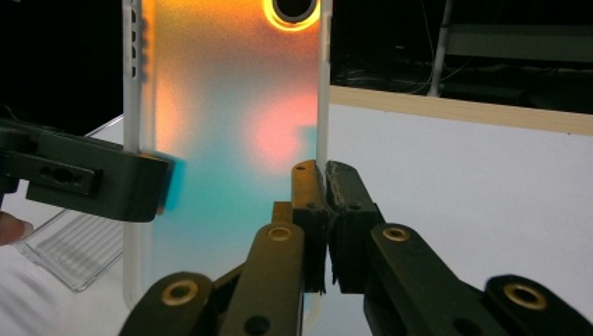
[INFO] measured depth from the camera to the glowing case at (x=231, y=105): 9.7 cm
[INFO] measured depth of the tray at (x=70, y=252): 29.0 cm
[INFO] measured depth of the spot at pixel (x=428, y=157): 33.4 cm
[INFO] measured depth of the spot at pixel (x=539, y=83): 167.0 cm
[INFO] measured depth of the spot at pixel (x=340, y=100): 49.6 cm
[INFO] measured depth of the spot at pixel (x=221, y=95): 9.7 cm
